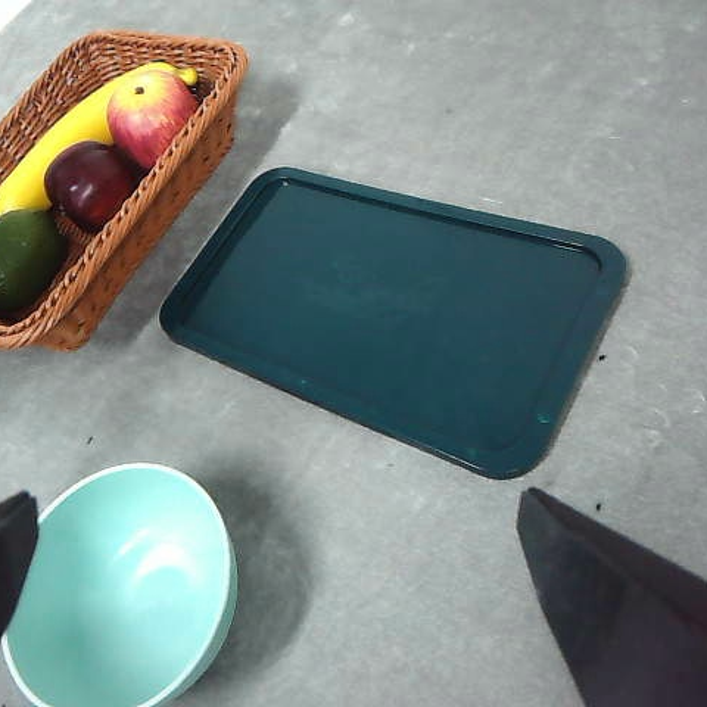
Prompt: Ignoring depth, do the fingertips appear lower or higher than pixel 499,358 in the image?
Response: lower

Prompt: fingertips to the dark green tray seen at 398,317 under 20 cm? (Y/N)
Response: N

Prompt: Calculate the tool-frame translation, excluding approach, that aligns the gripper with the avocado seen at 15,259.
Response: left 18.6 cm / down 3.8 cm

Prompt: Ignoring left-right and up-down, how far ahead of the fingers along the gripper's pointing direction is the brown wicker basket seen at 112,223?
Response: 34.2 cm

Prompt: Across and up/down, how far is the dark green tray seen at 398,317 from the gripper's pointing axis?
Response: right 7.5 cm / down 5.8 cm

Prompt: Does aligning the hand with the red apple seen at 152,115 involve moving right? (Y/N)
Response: N

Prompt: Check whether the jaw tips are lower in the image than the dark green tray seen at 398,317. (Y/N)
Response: Y

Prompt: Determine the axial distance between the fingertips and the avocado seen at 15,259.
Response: 35.8 cm

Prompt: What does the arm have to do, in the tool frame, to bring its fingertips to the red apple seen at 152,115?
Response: left 9.2 cm / up 5.7 cm / forward 41.3 cm

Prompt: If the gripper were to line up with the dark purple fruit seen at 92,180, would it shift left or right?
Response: left

